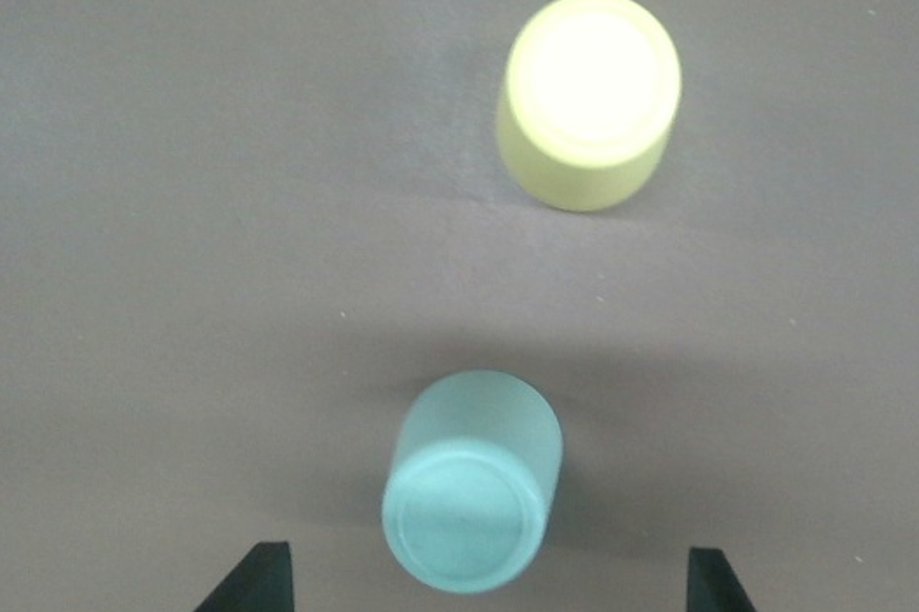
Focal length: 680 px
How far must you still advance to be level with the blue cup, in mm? 70
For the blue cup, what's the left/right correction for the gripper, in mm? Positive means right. -10
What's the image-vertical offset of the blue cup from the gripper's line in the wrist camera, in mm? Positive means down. -9
